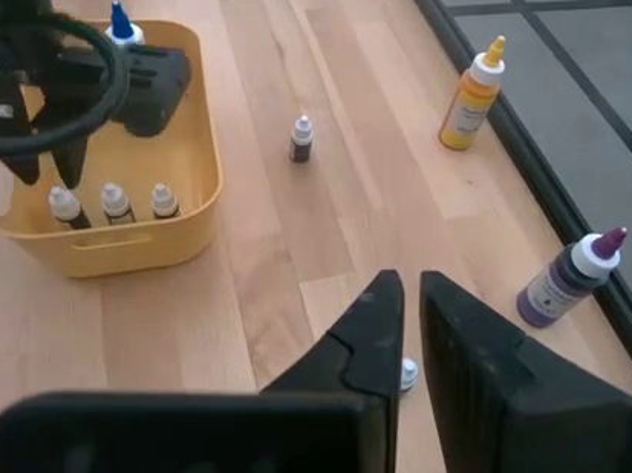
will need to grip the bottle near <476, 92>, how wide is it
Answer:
3.4 centimeters
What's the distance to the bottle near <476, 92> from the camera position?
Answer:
43.8 centimeters
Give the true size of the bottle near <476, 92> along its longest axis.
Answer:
11.4 centimeters
